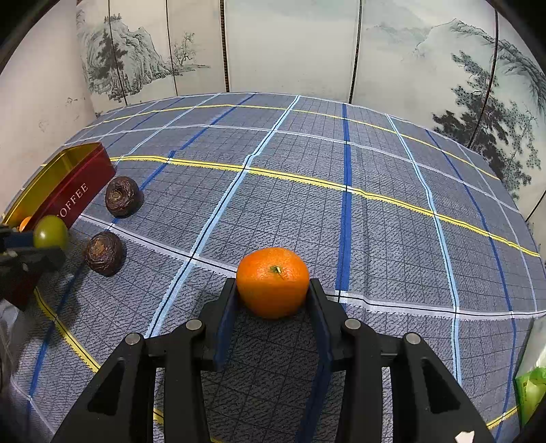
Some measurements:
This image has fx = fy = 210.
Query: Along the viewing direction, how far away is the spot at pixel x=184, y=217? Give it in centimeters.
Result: 16.7 cm, roughly.
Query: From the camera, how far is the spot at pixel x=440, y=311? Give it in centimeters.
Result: I'd estimate 10.8 cm.
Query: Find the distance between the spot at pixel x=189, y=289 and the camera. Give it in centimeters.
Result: Looks like 12.7 cm.
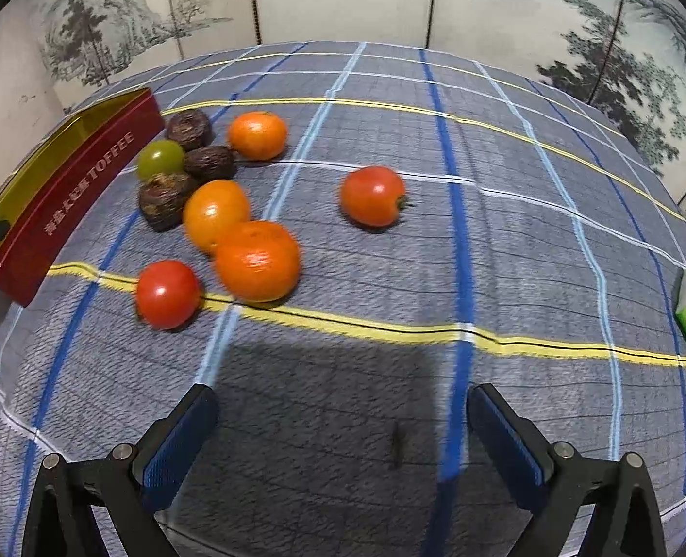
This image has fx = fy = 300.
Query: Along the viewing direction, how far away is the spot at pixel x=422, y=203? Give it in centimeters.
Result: 15.8 cm, roughly.
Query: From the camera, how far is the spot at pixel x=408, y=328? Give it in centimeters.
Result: I'd estimate 11.9 cm.
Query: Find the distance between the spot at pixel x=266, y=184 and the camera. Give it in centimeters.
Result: Looks like 17.1 cm.
